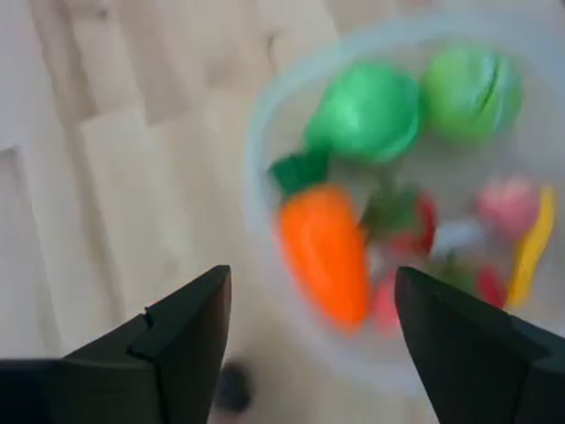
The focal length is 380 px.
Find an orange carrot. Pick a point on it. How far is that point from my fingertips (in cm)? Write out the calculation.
Where the fingertips would meet: at (315, 282), depth ≈ 11.0 cm
Orange carrot: at (326, 254), depth ≈ 17.6 cm
Ahead = object depth - fingertip depth = 17.6 - 11.0 = 6.6 cm
Right of the fingertips ≈ 1.1 cm
Down from the fingertips ≈ -0.1 cm
Distance = √(ahead² + right² + down²) = √(6.6² + 1.1² + (-0.1)²) = 6.7 cm
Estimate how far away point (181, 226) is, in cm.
22.9
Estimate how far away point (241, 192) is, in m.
0.230
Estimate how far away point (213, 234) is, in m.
0.226
